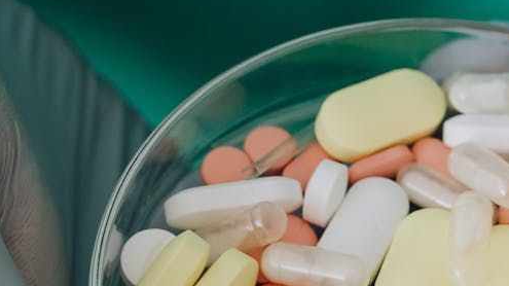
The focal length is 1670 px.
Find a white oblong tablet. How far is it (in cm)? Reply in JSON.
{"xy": [229, 200], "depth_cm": 24.1}
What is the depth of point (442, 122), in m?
0.257
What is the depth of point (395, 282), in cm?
23.4
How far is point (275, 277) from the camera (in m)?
0.233
